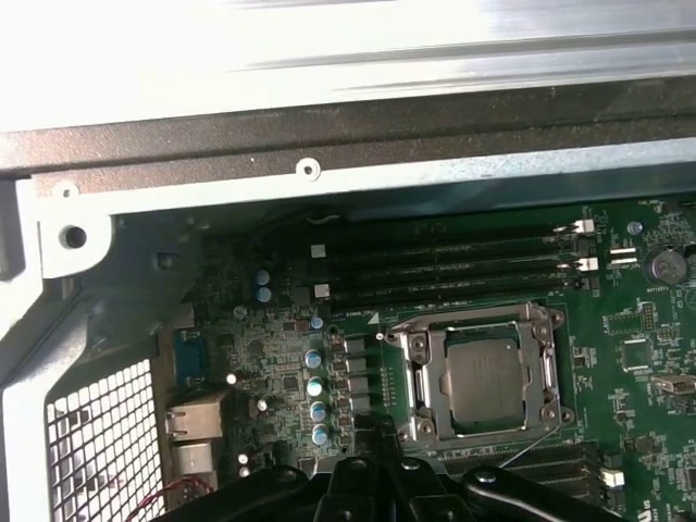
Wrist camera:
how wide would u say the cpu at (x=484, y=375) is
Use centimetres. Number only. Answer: 4.3
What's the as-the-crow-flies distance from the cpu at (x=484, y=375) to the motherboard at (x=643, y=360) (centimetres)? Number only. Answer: 9.7
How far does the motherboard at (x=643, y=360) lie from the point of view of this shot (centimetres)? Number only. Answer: 24.4
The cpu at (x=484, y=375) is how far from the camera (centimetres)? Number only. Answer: 23.2
